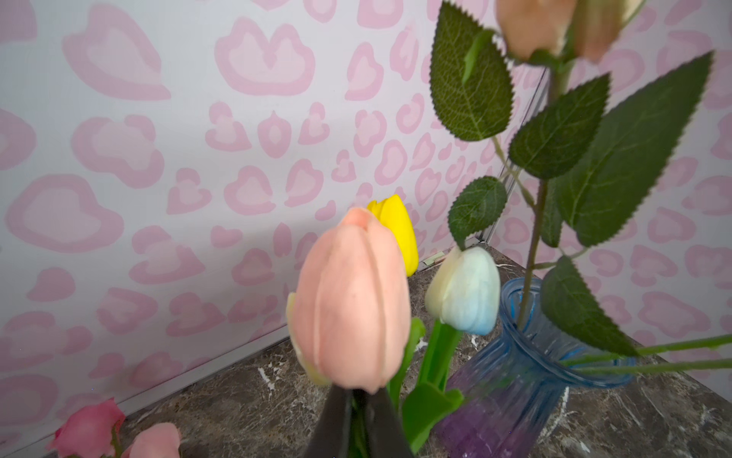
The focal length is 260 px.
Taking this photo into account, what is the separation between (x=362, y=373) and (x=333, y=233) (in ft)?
0.13

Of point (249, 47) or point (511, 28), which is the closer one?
point (511, 28)

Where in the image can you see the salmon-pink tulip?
[353,305]

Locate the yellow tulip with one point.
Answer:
(398, 232)

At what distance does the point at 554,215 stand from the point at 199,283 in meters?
0.38

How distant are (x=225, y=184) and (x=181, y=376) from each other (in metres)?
0.28

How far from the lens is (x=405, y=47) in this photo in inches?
13.69

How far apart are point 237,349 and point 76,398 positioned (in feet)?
0.59

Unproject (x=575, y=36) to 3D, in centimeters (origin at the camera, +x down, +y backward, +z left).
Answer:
(-5.2, -7.4, -6.3)

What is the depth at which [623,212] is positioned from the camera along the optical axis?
0.321ft

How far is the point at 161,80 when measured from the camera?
0.744 feet

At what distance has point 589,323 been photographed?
4.40 inches

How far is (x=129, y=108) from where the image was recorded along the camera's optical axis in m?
0.22

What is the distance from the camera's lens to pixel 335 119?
33.8cm

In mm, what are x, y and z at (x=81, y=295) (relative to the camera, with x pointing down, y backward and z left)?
(65, -265, 286)

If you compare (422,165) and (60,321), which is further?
(422,165)

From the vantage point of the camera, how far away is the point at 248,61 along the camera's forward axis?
0.26 m

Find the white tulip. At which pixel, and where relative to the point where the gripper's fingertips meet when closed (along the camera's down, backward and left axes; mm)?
[463, 289], offset (-22, -31, -52)

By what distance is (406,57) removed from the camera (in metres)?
0.36

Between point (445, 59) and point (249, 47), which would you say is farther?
point (249, 47)
